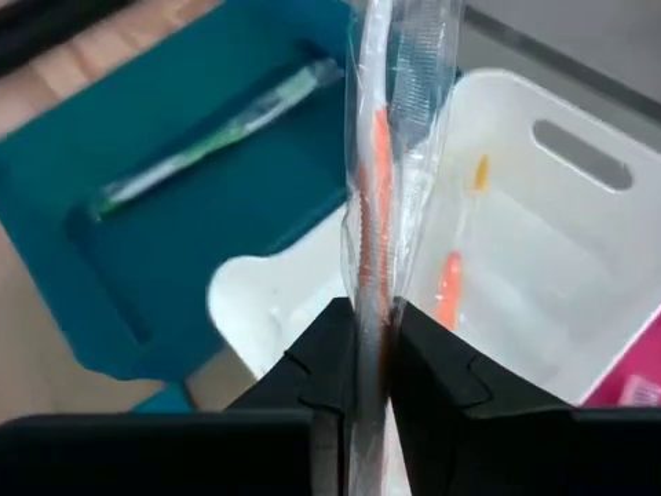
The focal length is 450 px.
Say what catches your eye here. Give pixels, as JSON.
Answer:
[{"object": "orange-accented wrapped toothbrush", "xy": [378, 164]}]

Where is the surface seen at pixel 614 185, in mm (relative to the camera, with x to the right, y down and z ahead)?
(148, -33, 231)

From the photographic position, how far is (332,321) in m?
0.091

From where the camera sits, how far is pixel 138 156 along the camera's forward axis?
1.145ft

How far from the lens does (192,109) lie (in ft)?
1.169

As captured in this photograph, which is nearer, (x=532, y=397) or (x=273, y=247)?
(x=532, y=397)

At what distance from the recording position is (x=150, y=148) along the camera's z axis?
0.352m

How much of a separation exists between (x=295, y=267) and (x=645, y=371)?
0.192 metres

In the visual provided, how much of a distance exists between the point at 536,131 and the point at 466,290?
9.7cm

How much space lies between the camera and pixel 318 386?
2.56 inches

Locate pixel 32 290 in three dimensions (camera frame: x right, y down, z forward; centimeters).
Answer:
(-20.3, 2.9, 30.6)

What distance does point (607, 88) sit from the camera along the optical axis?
1.072 feet

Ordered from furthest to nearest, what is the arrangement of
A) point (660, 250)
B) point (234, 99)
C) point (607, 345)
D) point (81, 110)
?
1. point (234, 99)
2. point (81, 110)
3. point (607, 345)
4. point (660, 250)

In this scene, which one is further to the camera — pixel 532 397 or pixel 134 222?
pixel 134 222

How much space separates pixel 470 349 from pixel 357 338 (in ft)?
0.073

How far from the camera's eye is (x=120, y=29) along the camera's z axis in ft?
1.448

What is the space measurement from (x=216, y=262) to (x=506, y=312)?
0.594 ft

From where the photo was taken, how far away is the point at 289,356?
0.076m
